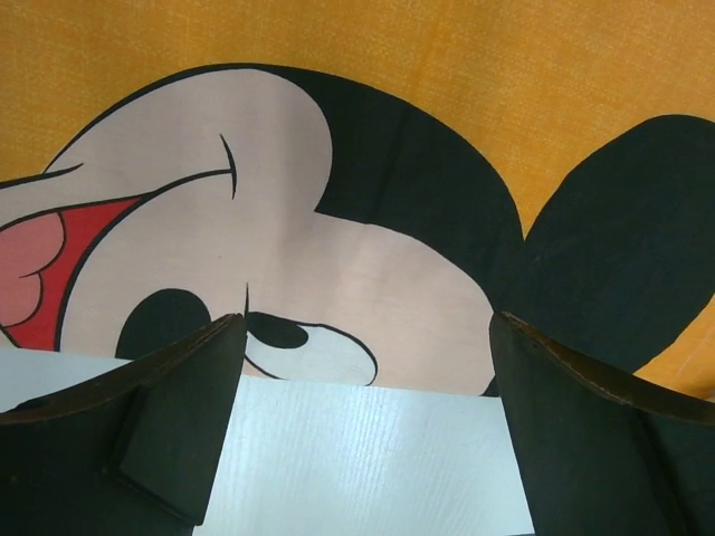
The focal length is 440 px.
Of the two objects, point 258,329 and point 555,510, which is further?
point 258,329

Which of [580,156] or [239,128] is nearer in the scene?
[239,128]

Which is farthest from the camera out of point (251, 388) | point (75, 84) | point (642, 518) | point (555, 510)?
point (251, 388)

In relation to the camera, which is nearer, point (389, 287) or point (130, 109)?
point (130, 109)

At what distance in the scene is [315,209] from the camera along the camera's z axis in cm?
18.3

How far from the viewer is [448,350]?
23.6cm

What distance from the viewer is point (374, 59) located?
159 mm

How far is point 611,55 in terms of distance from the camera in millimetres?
175

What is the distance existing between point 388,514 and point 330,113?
270 mm

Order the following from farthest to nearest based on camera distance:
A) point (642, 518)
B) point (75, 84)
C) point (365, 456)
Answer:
point (365, 456) → point (75, 84) → point (642, 518)

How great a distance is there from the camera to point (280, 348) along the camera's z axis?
8.47 inches

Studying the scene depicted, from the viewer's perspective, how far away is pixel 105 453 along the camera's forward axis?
7.2 centimetres

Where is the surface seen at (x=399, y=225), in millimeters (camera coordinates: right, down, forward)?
(16, -19, 193)

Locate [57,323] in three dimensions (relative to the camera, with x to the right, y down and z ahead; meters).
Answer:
(-0.132, 0.024, 0.187)

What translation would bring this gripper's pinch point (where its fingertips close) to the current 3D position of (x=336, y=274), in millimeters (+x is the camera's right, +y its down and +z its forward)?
(-13, -17, 51)

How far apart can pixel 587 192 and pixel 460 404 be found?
13.9cm

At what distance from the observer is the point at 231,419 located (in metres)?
0.233

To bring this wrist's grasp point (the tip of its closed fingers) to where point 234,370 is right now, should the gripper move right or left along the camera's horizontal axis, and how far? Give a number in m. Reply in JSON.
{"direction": "left", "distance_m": 0.042}

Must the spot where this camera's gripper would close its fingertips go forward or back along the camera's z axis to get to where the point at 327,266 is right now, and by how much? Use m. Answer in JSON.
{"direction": "forward", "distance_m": 0.049}

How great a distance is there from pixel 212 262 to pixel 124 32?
8.9 cm

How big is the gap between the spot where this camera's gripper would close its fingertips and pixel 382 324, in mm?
71

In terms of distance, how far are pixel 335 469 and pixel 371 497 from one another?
42 mm

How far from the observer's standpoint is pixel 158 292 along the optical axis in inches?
7.42

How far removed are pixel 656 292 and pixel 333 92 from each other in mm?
211

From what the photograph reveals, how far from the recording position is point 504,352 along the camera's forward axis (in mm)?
132

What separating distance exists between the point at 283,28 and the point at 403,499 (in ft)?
0.948

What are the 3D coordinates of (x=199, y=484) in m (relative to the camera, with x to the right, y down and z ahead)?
(-0.042, 0.055, 0.110)
